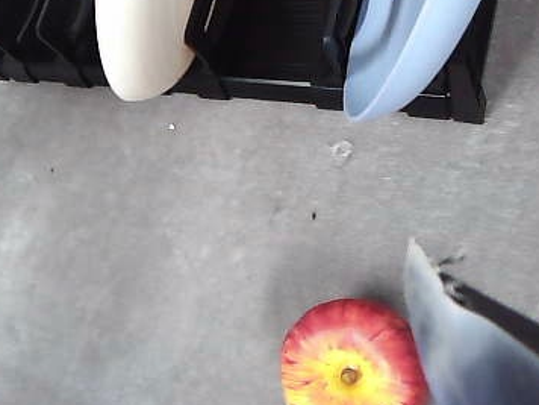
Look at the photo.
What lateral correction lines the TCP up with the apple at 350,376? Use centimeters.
7.7 cm right
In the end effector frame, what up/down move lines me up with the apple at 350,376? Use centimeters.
14.3 cm down
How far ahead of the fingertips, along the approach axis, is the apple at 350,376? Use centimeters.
Roughly 14.2 cm
